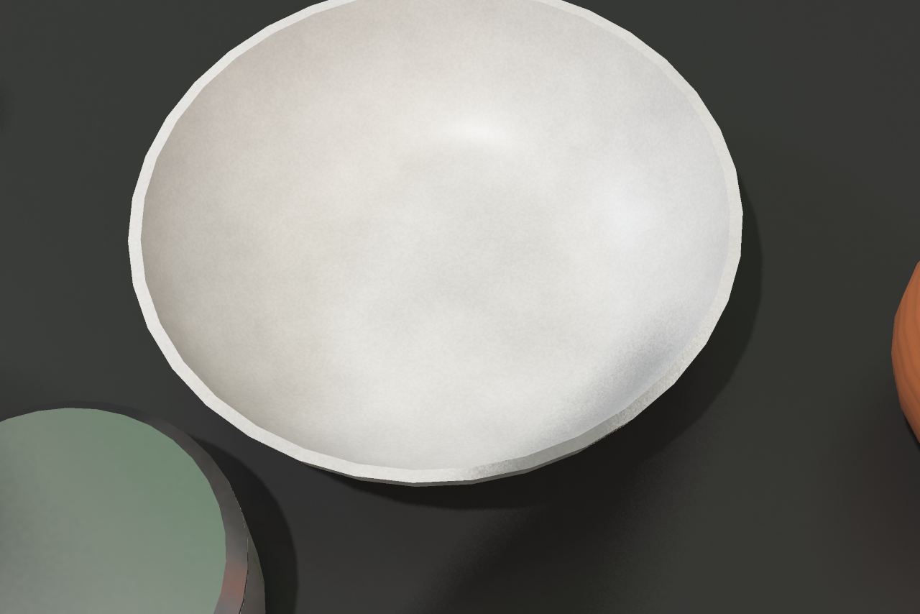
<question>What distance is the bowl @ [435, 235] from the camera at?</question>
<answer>40.2 cm</answer>
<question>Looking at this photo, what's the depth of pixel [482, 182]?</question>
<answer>41.0 cm</answer>
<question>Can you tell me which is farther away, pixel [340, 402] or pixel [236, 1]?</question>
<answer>pixel [236, 1]</answer>
